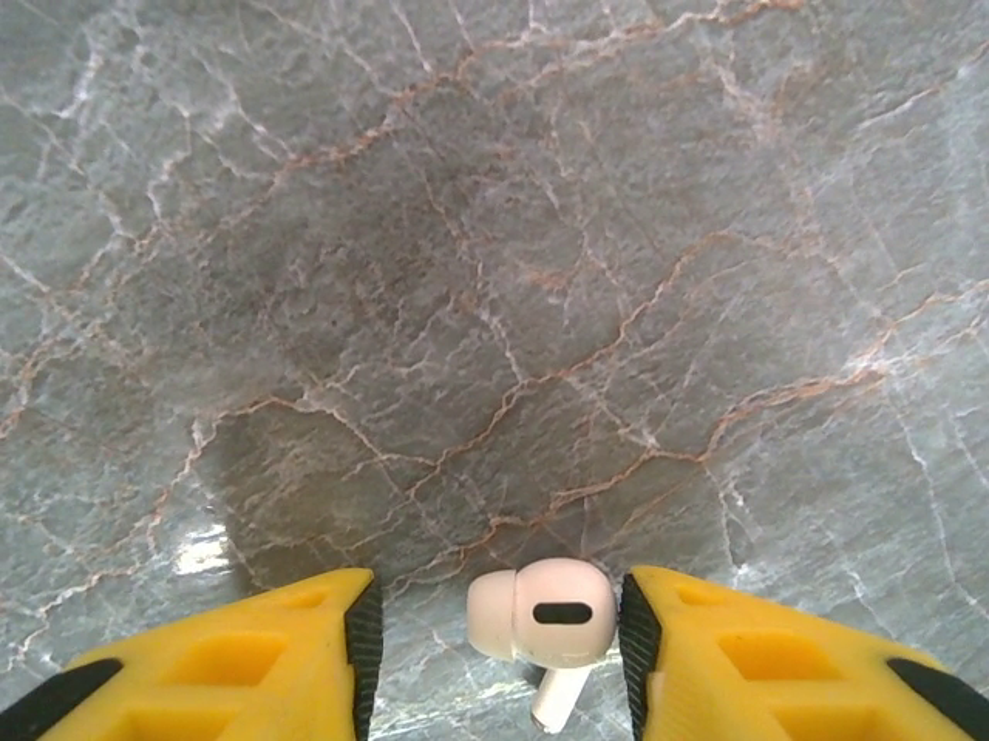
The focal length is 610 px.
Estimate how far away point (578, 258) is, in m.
0.081
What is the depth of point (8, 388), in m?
0.077
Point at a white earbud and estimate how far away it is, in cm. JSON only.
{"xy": [541, 613], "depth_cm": 8.5}
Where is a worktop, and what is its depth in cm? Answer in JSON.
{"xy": [465, 232], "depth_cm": 7.8}
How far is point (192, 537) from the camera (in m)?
0.086
